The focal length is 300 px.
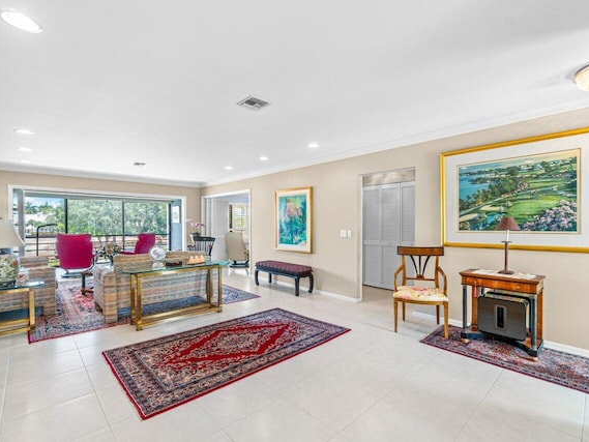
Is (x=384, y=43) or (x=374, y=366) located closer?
(x=384, y=43)

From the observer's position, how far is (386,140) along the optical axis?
4.31 m

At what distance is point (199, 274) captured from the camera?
4784 mm

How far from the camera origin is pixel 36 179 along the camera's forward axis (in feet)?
20.8

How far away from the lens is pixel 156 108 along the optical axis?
3.04 metres

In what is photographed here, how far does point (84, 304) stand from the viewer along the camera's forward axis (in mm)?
4599

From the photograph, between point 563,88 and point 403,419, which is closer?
point 403,419

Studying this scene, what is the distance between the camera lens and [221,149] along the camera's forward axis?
15.8 feet

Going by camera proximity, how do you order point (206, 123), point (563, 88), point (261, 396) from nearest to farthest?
point (261, 396)
point (563, 88)
point (206, 123)

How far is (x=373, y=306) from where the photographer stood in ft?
15.1

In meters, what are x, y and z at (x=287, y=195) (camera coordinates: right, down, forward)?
(-0.14, -0.52, 6.00)

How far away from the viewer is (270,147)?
4.69m

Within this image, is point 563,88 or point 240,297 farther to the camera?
point 240,297

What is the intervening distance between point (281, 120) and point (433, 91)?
1591mm

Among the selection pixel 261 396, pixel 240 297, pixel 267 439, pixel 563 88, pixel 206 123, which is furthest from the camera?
pixel 240 297

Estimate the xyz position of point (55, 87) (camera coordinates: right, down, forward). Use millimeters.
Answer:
(-2035, -1136, 2562)

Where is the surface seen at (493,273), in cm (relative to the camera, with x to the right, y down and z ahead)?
(203, 54, 307)

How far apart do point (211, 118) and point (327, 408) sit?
9.82 feet

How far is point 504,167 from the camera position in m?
3.30

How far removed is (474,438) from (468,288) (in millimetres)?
2181

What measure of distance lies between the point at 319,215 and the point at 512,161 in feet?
9.74

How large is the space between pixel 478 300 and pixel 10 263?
5130mm

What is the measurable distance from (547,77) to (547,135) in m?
0.85
